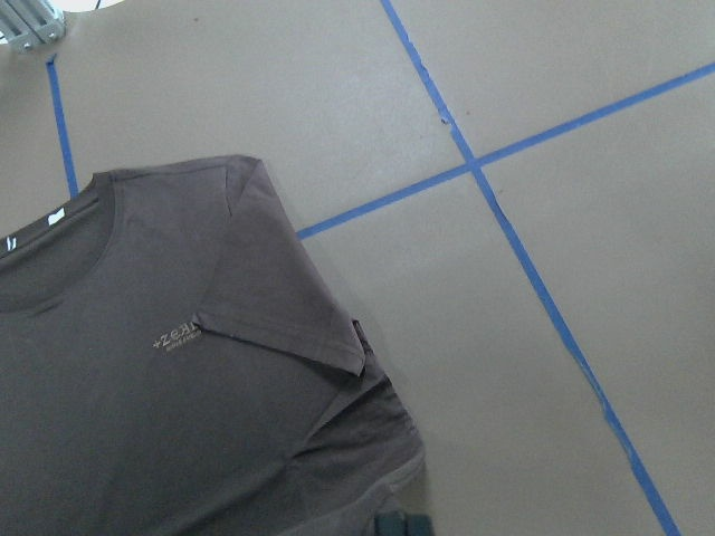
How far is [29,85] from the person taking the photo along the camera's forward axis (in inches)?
24.43

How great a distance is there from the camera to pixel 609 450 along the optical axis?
0.41 meters

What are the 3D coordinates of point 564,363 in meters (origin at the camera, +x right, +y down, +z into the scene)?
(0.174, 0.082, 0.436)

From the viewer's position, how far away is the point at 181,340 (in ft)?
1.58

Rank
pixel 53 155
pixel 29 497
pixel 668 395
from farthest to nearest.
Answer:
pixel 53 155
pixel 29 497
pixel 668 395

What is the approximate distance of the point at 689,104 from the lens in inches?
20.00

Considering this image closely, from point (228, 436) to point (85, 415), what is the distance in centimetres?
13.7

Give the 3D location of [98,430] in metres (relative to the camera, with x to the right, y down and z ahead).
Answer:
(-0.232, 0.146, 0.460)

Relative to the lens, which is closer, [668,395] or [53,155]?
[668,395]

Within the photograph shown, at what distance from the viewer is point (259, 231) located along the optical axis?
511 mm

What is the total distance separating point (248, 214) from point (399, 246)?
0.510 ft

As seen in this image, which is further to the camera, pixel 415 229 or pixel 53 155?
pixel 53 155

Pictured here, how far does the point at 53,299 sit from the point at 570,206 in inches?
20.10

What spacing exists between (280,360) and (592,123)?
38.1 cm

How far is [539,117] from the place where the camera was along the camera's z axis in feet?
1.71

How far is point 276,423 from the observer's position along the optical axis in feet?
1.46

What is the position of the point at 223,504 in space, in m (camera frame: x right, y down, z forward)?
(-0.111, 0.196, 0.426)

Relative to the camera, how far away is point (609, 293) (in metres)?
0.45

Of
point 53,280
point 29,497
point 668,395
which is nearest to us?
point 668,395

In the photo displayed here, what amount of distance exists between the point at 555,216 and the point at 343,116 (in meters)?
0.24

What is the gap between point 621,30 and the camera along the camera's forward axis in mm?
549

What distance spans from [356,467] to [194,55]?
49.1cm

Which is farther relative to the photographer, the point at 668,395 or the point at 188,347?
the point at 188,347
